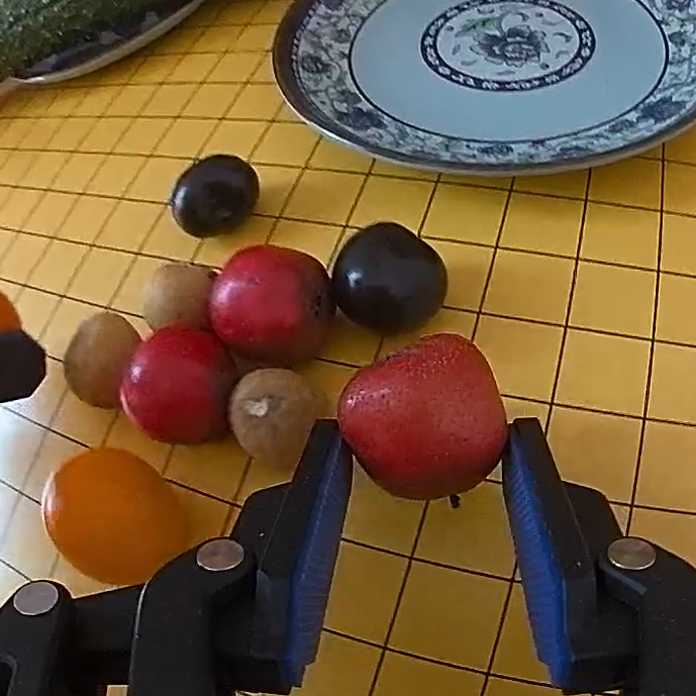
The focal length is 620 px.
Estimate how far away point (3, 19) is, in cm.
23.3
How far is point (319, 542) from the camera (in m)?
0.087
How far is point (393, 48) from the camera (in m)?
0.233
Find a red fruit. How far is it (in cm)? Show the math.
Position in the image: (422, 415)
Endpoints: (357, 459), (498, 387)
Size in the image = sqrt((498 - 357)^2 + (459 - 387)^2) = 158 px
Real size ≈ 2.9 cm
Depth = focal length * real size / size in the image = 620 * 2.9 / 158 = 11.4 cm
